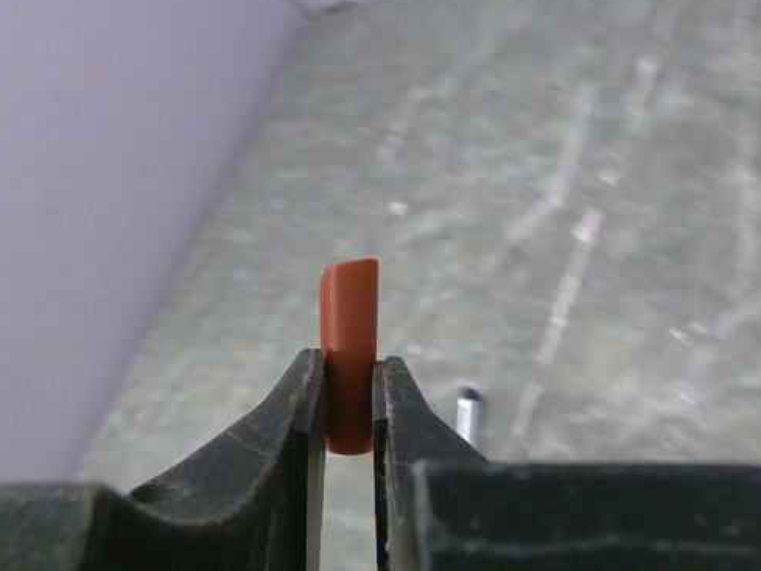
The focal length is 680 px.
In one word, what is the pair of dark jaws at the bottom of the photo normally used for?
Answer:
Gripping
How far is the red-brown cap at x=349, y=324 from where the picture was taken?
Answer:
14 centimeters
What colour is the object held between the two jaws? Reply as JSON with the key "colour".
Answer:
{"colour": "red-brown"}
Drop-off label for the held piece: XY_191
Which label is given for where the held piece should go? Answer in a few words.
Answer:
XY_191
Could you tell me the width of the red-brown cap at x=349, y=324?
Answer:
1 centimeter
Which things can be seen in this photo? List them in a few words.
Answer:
Gripper, held curved piece, small dark-tipped object, scuffed surface
